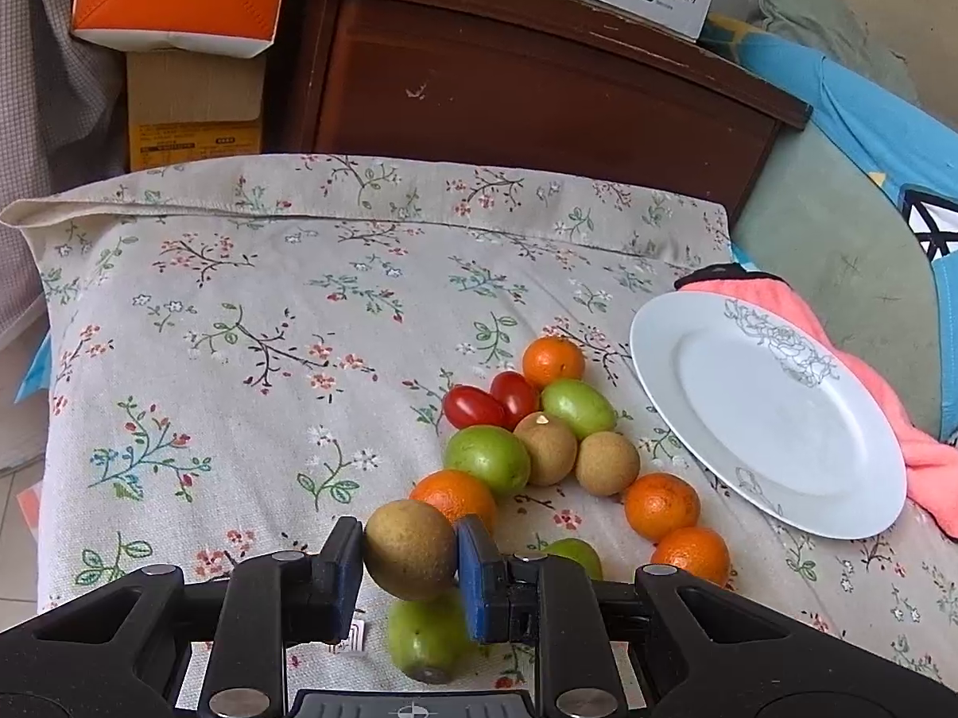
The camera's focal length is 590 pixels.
(1) depth check: moving the white plate at x=761, y=403 to the green fruit at x=491, y=453, does it go closer to the camera or farther from it?
1: closer
2: farther
Solution: 1
(2) Along the horizontal axis of the image, is the floral cloth at x=265, y=328 left or right of the brown round fruit at x=606, y=464?
1: left
2: right
Solution: 1
(3) relative to the white plate at x=761, y=403, is the green fruit at x=491, y=453 left or right in the picture?
1: left
2: right
Solution: 1
(4) Considering only the vertical axis of the image, is the green fruit at x=491, y=453 down or up from the floral cloth at x=265, y=328?
1: up
2: down
Solution: 2
(5) The floral cloth at x=265, y=328 won't move. To reach it, does the brown round fruit at x=606, y=464 go up or down in the image?
1: down
2: up
Solution: 2
